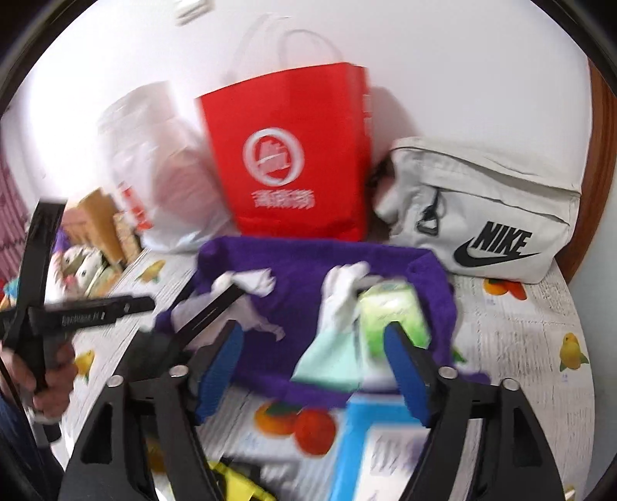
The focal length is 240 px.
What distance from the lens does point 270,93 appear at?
236 mm

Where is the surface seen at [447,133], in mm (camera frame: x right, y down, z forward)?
(221, -213, 303)

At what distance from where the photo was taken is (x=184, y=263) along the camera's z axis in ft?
1.325

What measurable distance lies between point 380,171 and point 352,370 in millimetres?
287

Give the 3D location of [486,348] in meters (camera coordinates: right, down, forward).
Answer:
(0.207, 0.104, 0.215)

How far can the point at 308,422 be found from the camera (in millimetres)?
194

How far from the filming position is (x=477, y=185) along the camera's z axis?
0.232 metres

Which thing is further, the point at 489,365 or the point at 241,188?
the point at 241,188

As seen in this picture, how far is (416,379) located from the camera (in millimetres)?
73

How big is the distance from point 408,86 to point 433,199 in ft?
0.639

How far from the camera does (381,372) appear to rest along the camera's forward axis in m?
0.189

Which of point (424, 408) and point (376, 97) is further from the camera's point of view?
point (376, 97)

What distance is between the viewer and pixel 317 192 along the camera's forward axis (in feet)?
1.029

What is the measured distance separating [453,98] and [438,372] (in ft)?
1.298

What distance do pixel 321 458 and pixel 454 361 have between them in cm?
17.5

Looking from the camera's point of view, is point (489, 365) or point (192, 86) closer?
point (489, 365)

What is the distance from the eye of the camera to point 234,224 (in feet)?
1.429

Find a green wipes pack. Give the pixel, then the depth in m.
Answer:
(389, 312), 0.211 m
